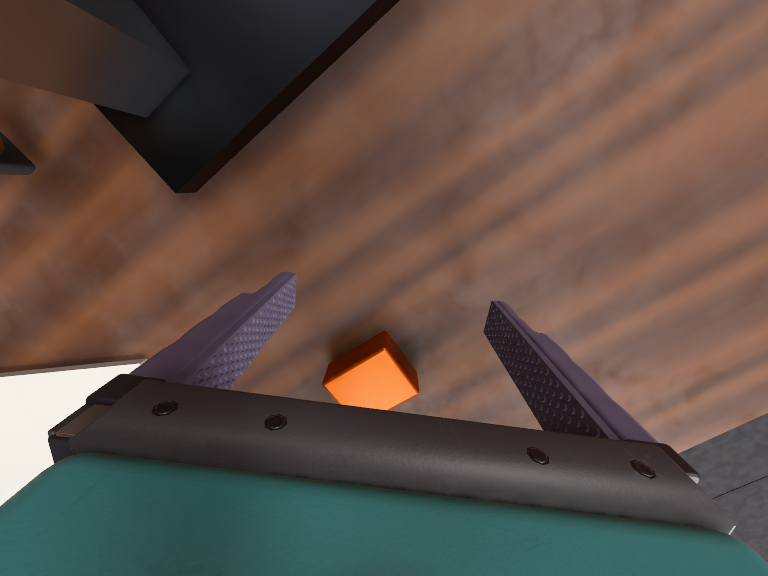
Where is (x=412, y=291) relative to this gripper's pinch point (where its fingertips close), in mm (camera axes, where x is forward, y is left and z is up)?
(35, -17, 8)

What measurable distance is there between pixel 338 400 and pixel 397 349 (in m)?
0.060

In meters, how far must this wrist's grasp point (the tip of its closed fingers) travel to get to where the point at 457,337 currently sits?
0.078

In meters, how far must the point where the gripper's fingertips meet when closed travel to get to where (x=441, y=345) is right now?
0.075

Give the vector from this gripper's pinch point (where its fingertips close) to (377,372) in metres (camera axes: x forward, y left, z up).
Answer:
(0.024, 0.010, -0.053)

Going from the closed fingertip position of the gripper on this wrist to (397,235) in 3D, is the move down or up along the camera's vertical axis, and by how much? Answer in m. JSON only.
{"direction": "up", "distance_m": 0.049}

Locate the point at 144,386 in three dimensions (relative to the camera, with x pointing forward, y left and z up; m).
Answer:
(0.073, 0.056, -0.023)

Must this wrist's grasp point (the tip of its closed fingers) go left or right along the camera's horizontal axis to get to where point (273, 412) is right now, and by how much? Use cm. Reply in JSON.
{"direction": "left", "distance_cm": 3.1}

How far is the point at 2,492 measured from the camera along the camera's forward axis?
1.027ft

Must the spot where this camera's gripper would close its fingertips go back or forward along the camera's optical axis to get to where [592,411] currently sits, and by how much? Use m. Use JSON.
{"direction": "back", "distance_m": 0.102}

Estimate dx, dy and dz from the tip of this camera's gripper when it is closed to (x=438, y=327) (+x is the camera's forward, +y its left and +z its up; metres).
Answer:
(0.044, -0.039, -0.022)

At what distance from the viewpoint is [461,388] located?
0.270 m

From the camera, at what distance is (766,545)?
1.518 meters

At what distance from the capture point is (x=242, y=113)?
18.6 cm

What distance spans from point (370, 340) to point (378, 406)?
0.168 ft

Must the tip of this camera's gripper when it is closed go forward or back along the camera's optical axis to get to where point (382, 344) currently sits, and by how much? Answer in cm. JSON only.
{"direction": "forward", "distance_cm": 2.2}

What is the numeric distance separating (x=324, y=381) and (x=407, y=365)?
6.6 centimetres

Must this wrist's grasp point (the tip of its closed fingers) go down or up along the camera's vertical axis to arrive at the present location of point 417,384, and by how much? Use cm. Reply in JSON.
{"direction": "down", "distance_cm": 6.6}

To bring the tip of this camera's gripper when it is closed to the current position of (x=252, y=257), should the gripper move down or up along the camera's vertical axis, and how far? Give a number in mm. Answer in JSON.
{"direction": "up", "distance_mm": 34}

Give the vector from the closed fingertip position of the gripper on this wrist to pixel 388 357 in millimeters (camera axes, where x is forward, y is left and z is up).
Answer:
(20, 2, -41)
